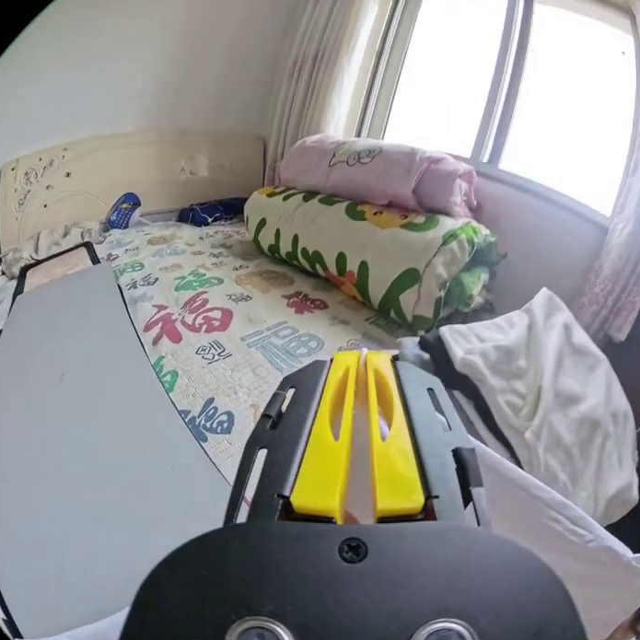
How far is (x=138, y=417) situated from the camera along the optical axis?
2.090 ft

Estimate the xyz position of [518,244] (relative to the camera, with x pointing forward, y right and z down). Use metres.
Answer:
(1.657, 1.566, -0.660)

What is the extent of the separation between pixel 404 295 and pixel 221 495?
3.581 feet

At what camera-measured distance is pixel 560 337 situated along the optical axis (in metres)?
0.53

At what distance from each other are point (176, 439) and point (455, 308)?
51.60 inches

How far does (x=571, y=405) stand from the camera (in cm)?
41.2

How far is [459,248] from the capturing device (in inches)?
43.46

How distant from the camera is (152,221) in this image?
2844mm

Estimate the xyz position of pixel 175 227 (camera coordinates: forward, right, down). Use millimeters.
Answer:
(2656, -1653, -1057)

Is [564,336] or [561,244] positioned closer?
[564,336]

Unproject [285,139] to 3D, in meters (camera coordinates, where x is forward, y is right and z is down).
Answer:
(2.948, -0.508, -2.330)

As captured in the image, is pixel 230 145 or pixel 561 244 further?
pixel 230 145

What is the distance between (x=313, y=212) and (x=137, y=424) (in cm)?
150.4

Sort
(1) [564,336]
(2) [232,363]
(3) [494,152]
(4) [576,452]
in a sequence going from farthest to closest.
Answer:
(3) [494,152] → (2) [232,363] → (1) [564,336] → (4) [576,452]

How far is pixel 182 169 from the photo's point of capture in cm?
299.5

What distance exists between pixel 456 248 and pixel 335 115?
2.47m

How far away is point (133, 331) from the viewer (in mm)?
998

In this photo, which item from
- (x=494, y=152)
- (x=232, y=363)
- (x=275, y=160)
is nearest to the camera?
(x=232, y=363)

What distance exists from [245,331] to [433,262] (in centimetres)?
90.2

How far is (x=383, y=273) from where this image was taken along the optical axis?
126.6 centimetres

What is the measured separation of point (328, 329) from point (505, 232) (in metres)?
1.72

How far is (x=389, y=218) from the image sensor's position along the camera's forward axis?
1.35 m

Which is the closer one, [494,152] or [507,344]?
[507,344]
